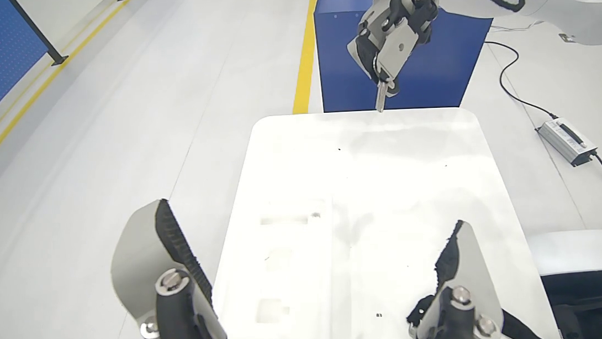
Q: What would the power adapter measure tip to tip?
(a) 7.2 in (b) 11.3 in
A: b
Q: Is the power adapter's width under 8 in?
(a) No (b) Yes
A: b
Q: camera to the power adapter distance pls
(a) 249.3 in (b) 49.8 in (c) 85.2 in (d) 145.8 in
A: b
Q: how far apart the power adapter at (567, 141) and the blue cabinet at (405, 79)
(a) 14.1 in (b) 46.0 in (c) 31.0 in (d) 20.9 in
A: b
